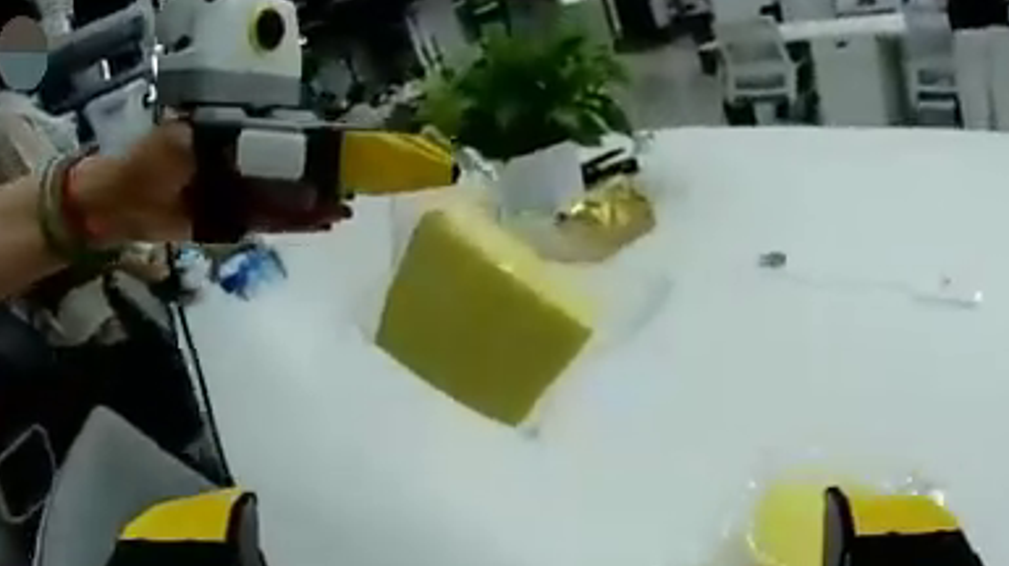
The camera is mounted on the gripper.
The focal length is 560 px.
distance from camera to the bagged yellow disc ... 25.8 cm.
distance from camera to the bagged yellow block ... 23.7 cm.
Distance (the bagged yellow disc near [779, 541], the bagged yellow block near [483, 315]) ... 20.8 cm.
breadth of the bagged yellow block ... 8.6 cm.
